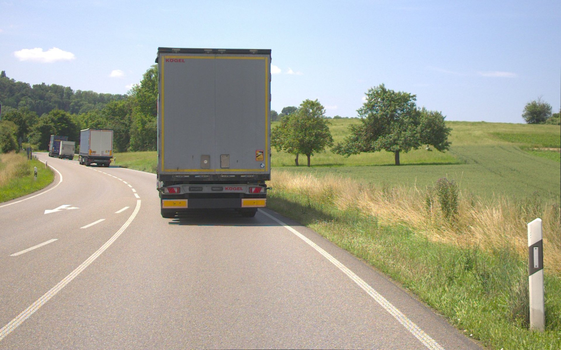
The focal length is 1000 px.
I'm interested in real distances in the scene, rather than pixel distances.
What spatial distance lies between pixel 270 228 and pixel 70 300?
443 inches

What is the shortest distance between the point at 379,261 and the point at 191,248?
3.65 metres

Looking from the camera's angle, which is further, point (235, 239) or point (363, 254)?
point (235, 239)

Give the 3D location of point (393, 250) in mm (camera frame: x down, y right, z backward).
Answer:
(1247, 1813, -15755)

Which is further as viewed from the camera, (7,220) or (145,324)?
(7,220)

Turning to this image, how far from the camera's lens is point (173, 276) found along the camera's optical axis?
42.7 feet

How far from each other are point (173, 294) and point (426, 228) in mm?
8695

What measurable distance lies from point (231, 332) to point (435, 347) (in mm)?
1784

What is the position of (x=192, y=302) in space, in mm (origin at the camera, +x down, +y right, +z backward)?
(1391, -924, -10702)

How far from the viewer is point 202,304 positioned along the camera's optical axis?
10419 millimetres

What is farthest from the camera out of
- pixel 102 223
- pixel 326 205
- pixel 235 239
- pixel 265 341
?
pixel 326 205

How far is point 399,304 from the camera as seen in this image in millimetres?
10431

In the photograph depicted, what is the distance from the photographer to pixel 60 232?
776 inches

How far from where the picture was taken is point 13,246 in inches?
672

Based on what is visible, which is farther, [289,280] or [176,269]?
[176,269]

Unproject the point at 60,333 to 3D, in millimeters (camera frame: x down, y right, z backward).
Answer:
(1413, -1907, -8770)

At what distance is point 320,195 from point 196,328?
25.0m

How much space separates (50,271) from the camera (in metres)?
13.3

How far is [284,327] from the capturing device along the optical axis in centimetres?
911

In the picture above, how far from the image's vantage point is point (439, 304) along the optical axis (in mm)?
10285

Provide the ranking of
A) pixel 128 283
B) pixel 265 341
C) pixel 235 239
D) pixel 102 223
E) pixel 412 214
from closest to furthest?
pixel 265 341
pixel 128 283
pixel 235 239
pixel 412 214
pixel 102 223

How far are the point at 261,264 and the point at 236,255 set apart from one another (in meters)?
1.38

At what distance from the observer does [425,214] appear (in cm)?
1946
